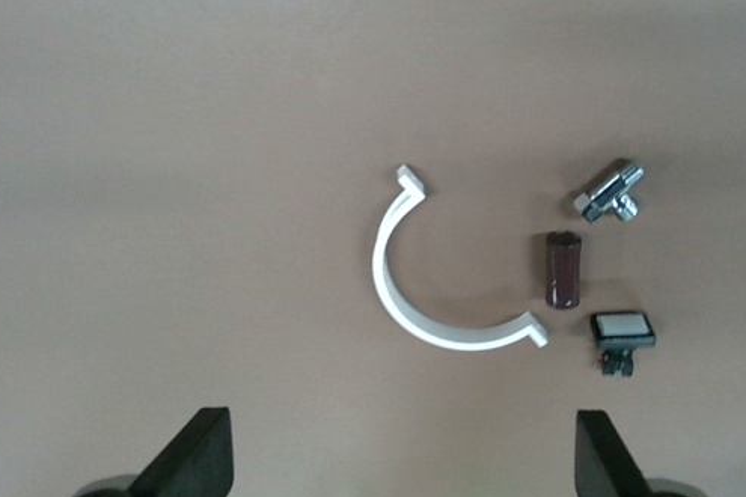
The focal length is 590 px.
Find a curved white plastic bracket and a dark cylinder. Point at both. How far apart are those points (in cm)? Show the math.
Curved white plastic bracket: pixel (523, 327), depth ~ 51.1 cm
Dark cylinder: pixel (564, 246), depth ~ 47.5 cm
Difference across the image ~ 7.8 cm
Depth difference = 51.1 - 47.5 = 3.6 cm
Total distance = sqrt(difference across the image**2 + depth difference**2) = sqrt(7.8**2 + 3.6**2) = 8.6 cm
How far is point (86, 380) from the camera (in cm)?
56.6
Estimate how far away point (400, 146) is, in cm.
47.0
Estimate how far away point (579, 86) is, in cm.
44.9
